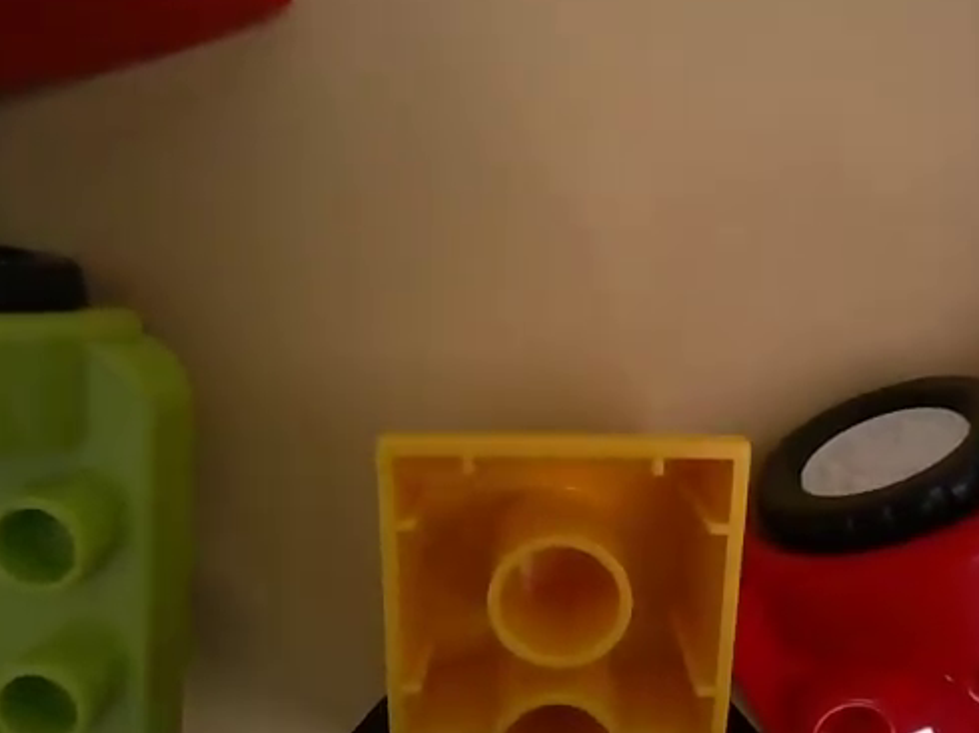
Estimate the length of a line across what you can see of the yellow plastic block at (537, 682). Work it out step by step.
Actual size ≈ 3.1 cm
Edge pixels: (388, 682), (730, 682)
Size in pixels = 730 − 388 = 342 px
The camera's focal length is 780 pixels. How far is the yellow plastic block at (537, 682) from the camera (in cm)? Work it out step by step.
Distance = focal length × actual size ÷ size in pixels = 780 × 3.1 ÷ 342 = 7.1 cm
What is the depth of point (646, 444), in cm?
6.8
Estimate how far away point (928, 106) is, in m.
0.083
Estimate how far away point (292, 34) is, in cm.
8.0
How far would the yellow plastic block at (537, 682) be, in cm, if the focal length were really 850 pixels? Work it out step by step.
Distance = focal length × actual size ÷ size in pixels = 850 × 3.1 ÷ 342 = 7.7 cm
